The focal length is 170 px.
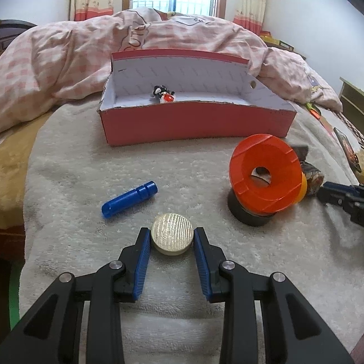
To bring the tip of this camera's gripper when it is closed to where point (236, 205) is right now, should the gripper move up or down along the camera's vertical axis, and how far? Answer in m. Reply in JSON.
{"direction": "up", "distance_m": 0.019}

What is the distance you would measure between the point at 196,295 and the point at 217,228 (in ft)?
0.19

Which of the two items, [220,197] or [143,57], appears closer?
[220,197]

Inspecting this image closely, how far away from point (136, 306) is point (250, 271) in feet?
0.30

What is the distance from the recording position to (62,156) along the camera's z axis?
0.17 metres

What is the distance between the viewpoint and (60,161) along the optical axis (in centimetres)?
16.0

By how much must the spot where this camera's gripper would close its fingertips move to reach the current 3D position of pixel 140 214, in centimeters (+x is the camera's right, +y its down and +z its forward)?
(-2.7, -1.2, 1.0)

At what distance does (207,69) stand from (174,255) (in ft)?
1.09

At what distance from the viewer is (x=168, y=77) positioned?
0.937ft

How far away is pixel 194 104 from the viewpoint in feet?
0.57

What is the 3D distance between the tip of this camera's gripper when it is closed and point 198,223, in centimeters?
2.5

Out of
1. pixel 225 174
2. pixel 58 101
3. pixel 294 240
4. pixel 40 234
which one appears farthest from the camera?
pixel 58 101

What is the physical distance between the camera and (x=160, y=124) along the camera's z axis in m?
0.18

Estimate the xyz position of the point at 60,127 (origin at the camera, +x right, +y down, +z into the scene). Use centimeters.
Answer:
(-18.5, -8.6, 20.5)

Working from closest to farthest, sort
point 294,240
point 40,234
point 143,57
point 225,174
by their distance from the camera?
point 40,234, point 294,240, point 225,174, point 143,57

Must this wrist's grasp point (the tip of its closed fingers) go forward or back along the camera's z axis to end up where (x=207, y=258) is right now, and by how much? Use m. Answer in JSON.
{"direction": "back", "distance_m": 0.043}

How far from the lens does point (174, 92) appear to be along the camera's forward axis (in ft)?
1.01

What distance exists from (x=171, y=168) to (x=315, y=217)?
180 mm

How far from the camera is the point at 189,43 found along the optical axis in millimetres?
298

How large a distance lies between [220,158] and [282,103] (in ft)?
0.58

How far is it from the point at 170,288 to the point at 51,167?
0.17 meters

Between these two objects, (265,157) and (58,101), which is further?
(58,101)

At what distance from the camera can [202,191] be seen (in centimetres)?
16.2

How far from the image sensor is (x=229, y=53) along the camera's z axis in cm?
31.1

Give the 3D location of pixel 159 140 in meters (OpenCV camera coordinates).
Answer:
(-0.027, -0.049, 0.201)

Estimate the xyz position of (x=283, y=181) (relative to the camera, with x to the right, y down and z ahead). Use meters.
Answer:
(0.092, -0.001, 0.136)

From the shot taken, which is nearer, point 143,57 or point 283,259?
point 283,259
